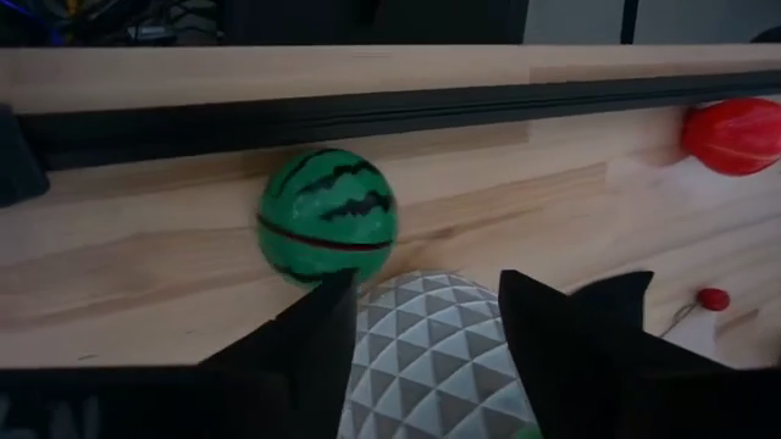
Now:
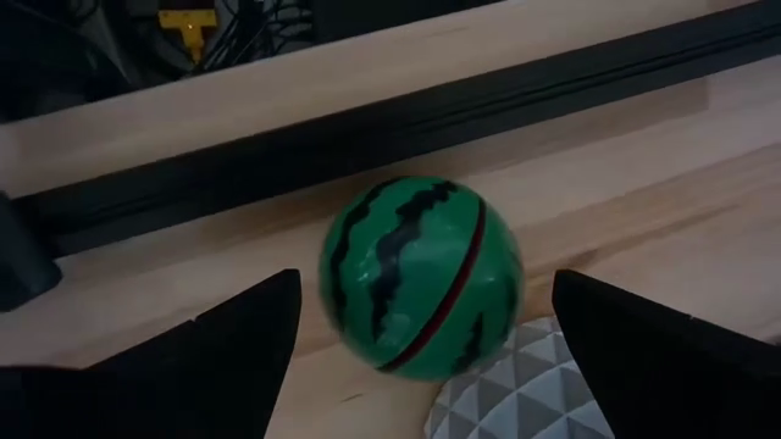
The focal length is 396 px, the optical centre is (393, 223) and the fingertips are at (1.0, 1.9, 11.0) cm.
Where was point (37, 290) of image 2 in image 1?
[24, 194]
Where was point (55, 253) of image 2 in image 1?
[47, 166]
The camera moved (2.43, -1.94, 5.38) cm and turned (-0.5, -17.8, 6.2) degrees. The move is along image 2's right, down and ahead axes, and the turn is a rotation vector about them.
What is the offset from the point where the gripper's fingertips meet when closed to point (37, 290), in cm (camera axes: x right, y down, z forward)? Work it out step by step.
Same point in image 1: (24, 194)
Lens distortion: small
With the camera's turn undone = (24, 194) rotated by (0.5, 17.8, -6.2) degrees = (206, 223)
Disparity in x = 206 − 37 = 169 px
Pixels from centre = 206 − 393 = -187 px
Depth = (focal length × move right − pixels from centre × move ahead) ÷ disparity = (396 × 2.43 − (-187) × 5.38) ÷ 169 = (962.28 − (-1006.06)) ÷ 169 = 1968.34 ÷ 169 = 11.6 cm
Right of the camera ≈ -10.6 cm
Down from the camera ≈ 2.0 cm
From the fingertips = (right, down, depth) − fingertips = (-10.6, 2.0, 11.6) − (1.0, 1.9, 11.0) = (-11.6, 0.1, 0.6) cm
Between the fingers? no
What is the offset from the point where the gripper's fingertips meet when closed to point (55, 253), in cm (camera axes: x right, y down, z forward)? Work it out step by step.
Same point in image 1: (47, 166)
Lens distortion: small
With the camera's turn undone = (47, 166) rotated by (0.5, 17.8, -6.2) degrees = (218, 198)
Disparity in x = 218 − 55 = 163 px
Pixels from centre = 218 − 393 = -175 px
Depth = (focal length × move right − pixels from centre × move ahead) ÷ disparity = (396 × 2.43 − (-175) × 5.38) ÷ 163 = (962.28 − (-941.5)) ÷ 163 = 1903.78 ÷ 163 = 11.7 cm
Right of the camera = (x − centre x) × depth ÷ focal length = (55 − 393) × 11.7 ÷ 396 = -10.0 cm
Down from the camera = (y − centre y) × depth ÷ focal length = (253 − 223) × 11.7 ÷ 396 = 0.9 cm
From the fingertips = (right, down, depth) − fingertips = (-10.0, 0.9, 11.7) − (1.0, 1.9, 11.0) = (-11.0, -1.0, 0.7) cm
Between the fingers? no
